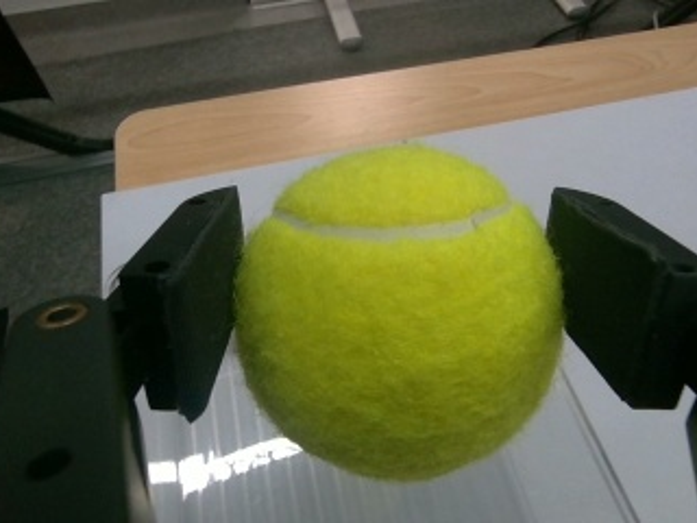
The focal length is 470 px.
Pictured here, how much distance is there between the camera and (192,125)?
0.366 m

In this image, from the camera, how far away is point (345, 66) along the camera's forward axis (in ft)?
4.624

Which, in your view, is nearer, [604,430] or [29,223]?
[604,430]

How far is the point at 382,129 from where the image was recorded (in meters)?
0.366

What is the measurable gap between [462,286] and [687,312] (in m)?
0.039

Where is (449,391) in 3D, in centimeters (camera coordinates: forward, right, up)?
(6.5, 1.4, -1.8)

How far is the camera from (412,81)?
0.395m

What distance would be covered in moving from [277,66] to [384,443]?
147.7 cm

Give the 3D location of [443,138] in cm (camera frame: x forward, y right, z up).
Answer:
(33.0, 6.7, 8.6)

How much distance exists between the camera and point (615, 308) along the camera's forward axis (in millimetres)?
83

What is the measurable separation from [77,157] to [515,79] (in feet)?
3.757

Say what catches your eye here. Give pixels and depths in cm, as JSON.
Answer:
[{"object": "tennis ball", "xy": [397, 317], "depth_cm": 6.4}]

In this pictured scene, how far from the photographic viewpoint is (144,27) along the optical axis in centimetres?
148.1

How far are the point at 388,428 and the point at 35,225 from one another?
4.126ft

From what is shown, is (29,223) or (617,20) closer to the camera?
(29,223)

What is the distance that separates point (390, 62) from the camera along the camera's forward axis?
142.3cm

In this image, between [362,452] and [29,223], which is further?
[29,223]

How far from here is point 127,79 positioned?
135.4cm
